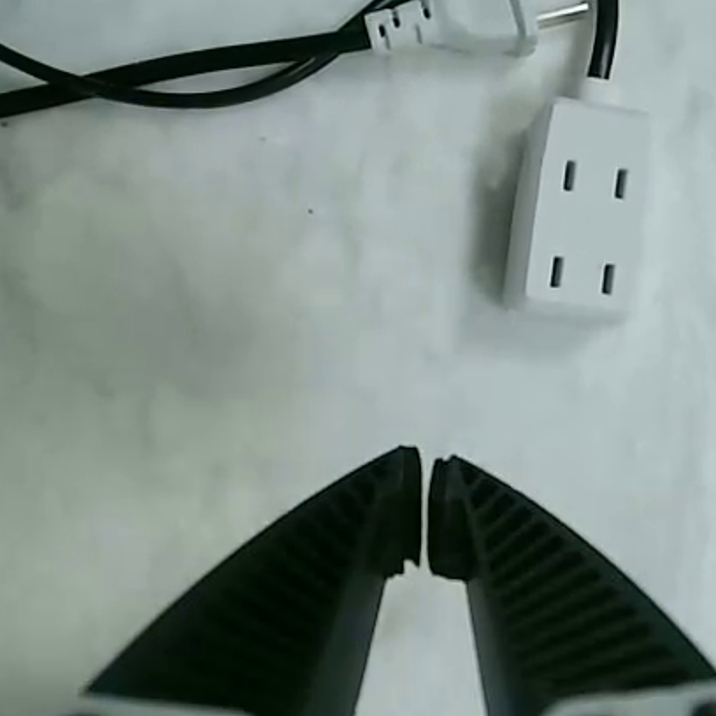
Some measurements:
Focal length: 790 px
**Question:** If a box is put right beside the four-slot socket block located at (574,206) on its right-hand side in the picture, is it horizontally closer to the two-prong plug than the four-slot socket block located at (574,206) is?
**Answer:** no

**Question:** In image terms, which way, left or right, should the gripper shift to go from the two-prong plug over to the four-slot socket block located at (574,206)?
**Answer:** right

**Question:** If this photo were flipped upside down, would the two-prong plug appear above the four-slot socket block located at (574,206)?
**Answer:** no

